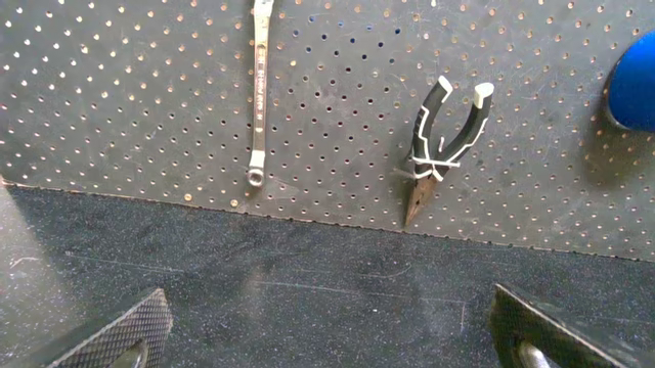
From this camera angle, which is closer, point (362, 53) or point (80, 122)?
point (362, 53)

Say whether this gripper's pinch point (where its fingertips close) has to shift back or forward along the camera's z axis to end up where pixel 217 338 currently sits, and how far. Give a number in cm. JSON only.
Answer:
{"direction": "forward", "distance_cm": 15.0}

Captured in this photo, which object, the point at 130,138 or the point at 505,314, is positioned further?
the point at 130,138

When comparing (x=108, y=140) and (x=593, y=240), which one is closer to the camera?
(x=108, y=140)

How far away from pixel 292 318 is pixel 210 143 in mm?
197

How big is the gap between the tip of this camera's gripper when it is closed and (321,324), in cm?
19.0

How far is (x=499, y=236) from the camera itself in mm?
390

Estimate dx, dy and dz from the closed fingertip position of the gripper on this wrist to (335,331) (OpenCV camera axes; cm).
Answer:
(1.1, 8.2, 16.8)

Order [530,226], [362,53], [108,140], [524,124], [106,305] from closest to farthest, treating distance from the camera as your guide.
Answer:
1. [106,305]
2. [362,53]
3. [524,124]
4. [108,140]
5. [530,226]

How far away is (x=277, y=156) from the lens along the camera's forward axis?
355 mm

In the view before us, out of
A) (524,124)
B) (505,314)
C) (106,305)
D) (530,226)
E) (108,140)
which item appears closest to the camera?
(505,314)

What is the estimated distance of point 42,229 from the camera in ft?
1.058

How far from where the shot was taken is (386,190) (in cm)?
36.9

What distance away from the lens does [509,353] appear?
8.4 centimetres

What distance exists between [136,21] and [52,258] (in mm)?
226

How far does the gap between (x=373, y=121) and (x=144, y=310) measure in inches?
11.15

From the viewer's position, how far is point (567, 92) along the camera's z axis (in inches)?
12.33

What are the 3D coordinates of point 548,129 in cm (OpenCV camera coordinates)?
(22.7, -5.6, 33.0)

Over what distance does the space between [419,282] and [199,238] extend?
227 mm

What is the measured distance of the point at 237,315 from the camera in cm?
26.7

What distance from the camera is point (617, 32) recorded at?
0.290m

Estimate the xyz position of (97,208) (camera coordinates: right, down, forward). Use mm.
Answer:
(-246, 25, 361)

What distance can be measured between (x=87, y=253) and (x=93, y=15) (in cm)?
21.7

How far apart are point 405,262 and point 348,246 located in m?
0.062

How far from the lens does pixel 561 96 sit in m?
0.315

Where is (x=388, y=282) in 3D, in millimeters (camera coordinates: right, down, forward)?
(65, 95, 321)

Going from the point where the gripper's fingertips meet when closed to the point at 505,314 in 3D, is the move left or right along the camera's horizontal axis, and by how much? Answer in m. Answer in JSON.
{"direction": "right", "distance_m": 0.048}
